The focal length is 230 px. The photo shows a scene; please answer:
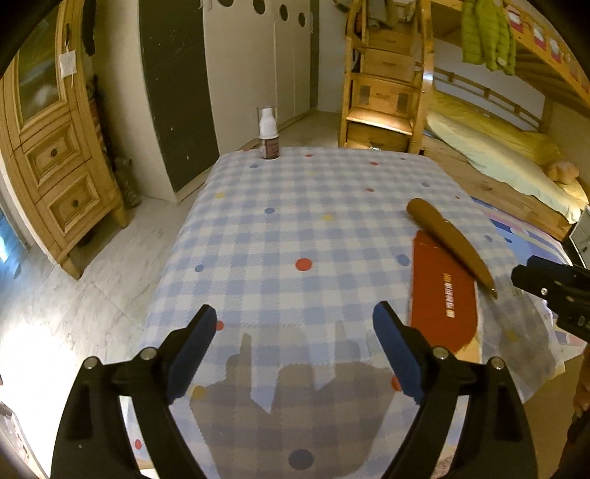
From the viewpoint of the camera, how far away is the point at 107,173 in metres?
0.704

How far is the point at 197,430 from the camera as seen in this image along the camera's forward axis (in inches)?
4.07

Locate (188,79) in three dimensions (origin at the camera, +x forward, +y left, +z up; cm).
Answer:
(74.0, 48.8, 78.4)

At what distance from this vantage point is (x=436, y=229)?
21.2 cm

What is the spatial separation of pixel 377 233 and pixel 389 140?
1314mm

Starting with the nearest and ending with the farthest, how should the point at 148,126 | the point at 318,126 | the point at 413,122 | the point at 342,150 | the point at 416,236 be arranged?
the point at 416,236
the point at 342,150
the point at 148,126
the point at 413,122
the point at 318,126

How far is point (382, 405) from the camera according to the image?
0.378ft

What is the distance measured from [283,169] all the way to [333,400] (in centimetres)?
30.8

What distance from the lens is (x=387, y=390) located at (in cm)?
12.3

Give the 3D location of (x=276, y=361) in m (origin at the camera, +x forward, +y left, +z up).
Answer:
(0.142, 0.013, -0.077)

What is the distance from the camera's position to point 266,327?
161 mm

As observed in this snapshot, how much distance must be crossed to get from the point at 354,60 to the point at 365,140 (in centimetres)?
116.6

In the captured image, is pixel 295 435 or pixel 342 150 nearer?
pixel 295 435

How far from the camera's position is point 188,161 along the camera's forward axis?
3.211ft

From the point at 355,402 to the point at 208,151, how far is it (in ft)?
4.144

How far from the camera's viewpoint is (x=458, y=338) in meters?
0.135

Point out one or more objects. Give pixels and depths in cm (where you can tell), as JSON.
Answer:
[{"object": "flat red packet", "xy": [440, 295], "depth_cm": 16.8}, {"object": "wooden cabinet", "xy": [55, 155]}, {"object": "bunk bed", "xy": [497, 155]}, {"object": "white cap", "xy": [267, 135], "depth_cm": 32.9}, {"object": "checked tablecloth", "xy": [295, 220], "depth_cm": 24.6}, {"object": "wooden stair chest", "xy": [387, 84], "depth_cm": 113.1}]

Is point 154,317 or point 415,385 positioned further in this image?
point 154,317
